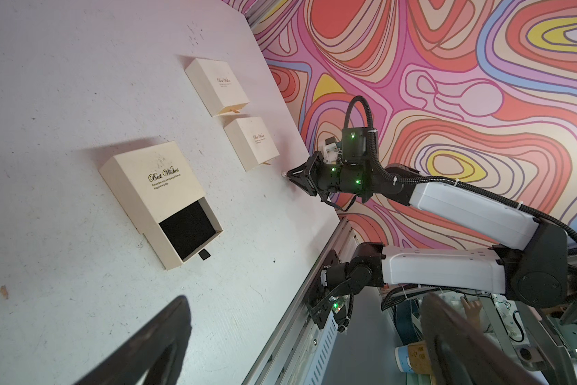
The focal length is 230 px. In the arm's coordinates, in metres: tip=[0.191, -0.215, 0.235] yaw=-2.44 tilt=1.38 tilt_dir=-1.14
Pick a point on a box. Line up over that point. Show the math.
Box: at (155, 187)
Going straight down, the gripper lands at: (79, 364)
Error right in the image ≈ -0.024 m, after correcting for the viewing angle (in raw pixels, the point is right of the landing spot)
Error up in the image ≈ 0.145 m
Image right, in the arm's axes = (cos(yaw), sin(yaw)) = (cos(-2.44), sin(-2.44)) = (-0.764, -0.645)
Image up, in the arm's axes = (-sin(yaw), cos(yaw)) = (0.645, -0.764)
Move = error right × image right + error up × image up = -0.024 × (-0.764, -0.645) + 0.145 × (0.645, -0.764) = (0.112, -0.095) m
New position = tip + move = (0.191, -0.215) + (0.112, -0.095) = (0.303, -0.310) m
Length of the move = √(0.112² + (-0.095)²) = 0.147 m
Lined up before moving (within 0.02 m)? 0.147 ≥ 0.02, so no
